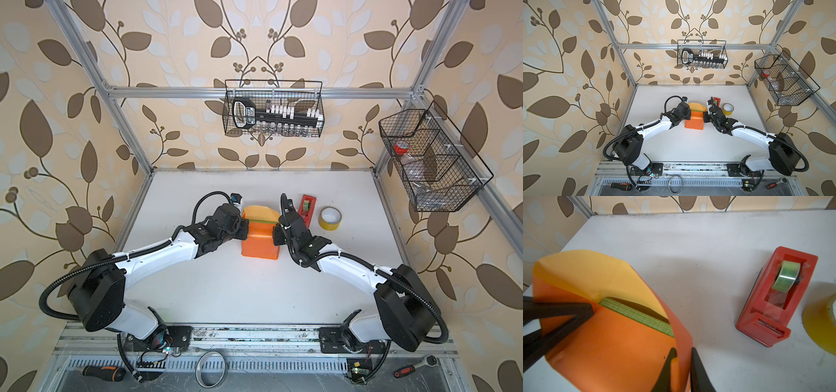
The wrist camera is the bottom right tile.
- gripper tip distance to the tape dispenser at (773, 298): 0.170 metres
